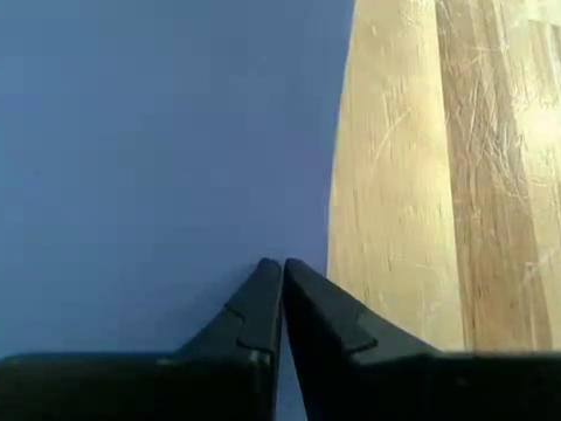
(1) What's the distance to the surface at (14, 266) from the camera position? Roughly is fine.
Solution: Roughly 0.09 meters.
(2) Can you tell me which is farther away, the surface at (470, 271) or the surface at (479, 19)?
Solution: The surface at (479, 19).
(3) Give the 3D distance separating the surface at (262, 45) and the surface at (263, 276). Roughly is fine.
Solution: Roughly 0.07 meters.
(4) What's the distance to the surface at (408, 200) from the camera position? Roughly is fine.
Solution: Roughly 0.12 meters.
(5) Need depth of the surface at (535, 149) from the camera. Roughly is fine.
Solution: Roughly 0.14 meters.
